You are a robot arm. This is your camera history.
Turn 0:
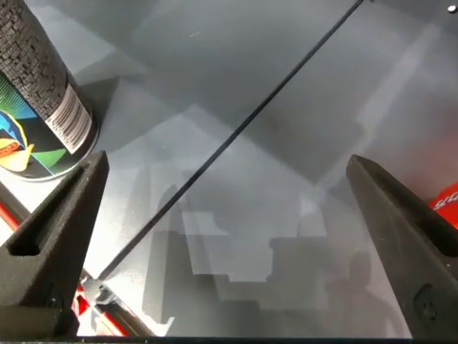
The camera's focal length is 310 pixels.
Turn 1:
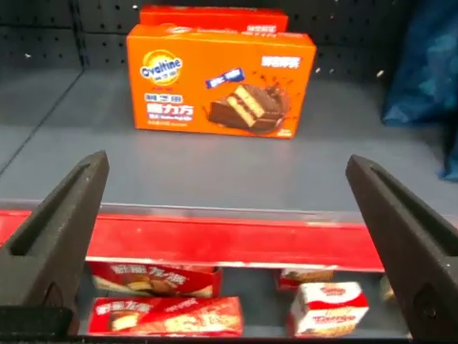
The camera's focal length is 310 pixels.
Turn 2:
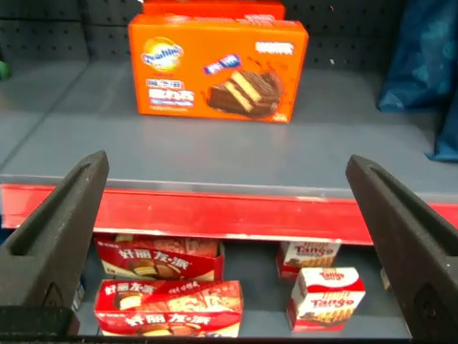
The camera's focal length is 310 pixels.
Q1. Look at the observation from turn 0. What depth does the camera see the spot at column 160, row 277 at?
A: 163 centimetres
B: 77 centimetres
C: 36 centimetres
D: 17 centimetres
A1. D: 17 centimetres

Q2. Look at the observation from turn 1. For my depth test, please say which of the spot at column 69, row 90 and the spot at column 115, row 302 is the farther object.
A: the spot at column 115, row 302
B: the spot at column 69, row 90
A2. A: the spot at column 115, row 302

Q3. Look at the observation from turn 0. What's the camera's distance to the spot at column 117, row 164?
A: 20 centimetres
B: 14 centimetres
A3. A: 20 centimetres

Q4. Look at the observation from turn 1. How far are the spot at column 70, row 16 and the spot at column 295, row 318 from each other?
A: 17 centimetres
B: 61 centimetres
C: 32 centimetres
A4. B: 61 centimetres

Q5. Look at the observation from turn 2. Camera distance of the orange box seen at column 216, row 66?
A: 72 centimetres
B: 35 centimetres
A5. B: 35 centimetres

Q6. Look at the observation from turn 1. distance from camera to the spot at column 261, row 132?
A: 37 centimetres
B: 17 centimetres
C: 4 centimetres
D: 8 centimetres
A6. A: 37 centimetres

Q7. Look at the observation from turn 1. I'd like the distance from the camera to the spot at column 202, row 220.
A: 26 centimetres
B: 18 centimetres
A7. A: 26 centimetres

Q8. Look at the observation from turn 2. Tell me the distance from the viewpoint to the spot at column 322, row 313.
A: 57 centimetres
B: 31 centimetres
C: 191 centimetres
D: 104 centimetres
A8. A: 57 centimetres

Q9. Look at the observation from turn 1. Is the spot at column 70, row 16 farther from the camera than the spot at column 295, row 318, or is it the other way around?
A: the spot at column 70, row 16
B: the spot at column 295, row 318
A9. B: the spot at column 295, row 318

